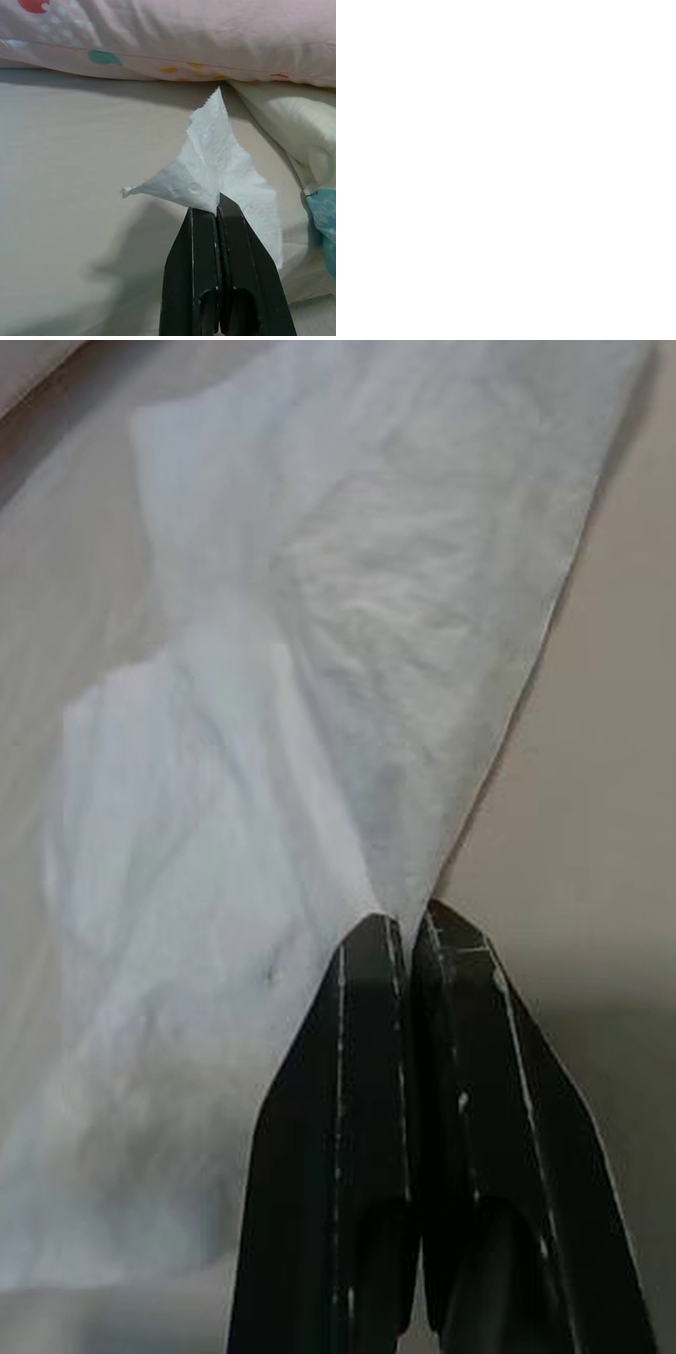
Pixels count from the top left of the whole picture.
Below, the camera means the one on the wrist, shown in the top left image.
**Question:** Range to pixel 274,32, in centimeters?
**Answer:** 24.6 cm

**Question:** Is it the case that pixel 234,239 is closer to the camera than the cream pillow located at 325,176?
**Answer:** yep

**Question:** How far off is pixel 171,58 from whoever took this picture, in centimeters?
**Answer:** 26.8 cm

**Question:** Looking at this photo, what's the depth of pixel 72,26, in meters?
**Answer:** 0.250 m

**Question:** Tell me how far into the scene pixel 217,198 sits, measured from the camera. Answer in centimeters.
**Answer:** 9.1 cm

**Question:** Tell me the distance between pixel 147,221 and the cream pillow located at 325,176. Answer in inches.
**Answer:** 6.4 in

